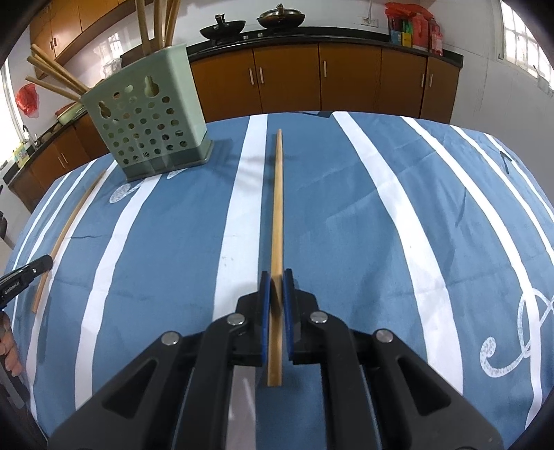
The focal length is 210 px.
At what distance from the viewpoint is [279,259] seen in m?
0.137

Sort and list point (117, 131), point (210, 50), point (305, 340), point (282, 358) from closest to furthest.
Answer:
point (305, 340)
point (282, 358)
point (117, 131)
point (210, 50)

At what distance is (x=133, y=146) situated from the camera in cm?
20.1

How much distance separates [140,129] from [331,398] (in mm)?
269

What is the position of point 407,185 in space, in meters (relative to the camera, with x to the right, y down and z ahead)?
(0.127, -0.039, 0.176)

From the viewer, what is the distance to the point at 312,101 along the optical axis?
3.852ft

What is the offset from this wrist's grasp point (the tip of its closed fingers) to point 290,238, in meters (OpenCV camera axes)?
(0.009, -0.027, 0.022)

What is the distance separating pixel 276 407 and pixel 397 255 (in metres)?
0.123

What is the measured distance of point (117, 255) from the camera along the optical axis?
157mm

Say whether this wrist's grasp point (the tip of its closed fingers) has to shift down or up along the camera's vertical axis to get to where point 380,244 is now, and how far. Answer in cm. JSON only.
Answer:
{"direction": "up", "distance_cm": 2.3}

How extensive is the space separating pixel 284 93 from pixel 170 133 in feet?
3.882

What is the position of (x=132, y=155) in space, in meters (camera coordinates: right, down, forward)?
(-0.179, -0.087, 0.212)

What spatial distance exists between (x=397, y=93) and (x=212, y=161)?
1493mm

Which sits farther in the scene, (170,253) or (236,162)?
(236,162)

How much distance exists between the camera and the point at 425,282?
0.374ft

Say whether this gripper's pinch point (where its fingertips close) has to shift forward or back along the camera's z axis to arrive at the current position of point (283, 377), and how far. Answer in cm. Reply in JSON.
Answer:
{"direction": "back", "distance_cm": 3.6}

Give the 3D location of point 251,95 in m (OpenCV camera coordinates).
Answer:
(-0.149, -0.799, 1.125)

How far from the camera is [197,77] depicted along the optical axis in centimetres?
98.4

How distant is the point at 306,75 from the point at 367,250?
4.224ft

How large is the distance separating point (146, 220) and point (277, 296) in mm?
152

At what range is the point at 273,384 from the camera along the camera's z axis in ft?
0.286

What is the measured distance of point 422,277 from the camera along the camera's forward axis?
11.7 cm

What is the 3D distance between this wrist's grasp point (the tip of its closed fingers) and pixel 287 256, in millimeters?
21

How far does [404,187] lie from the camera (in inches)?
6.86

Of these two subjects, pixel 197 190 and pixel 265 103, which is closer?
pixel 197 190

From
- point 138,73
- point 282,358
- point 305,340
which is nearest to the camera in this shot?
point 305,340
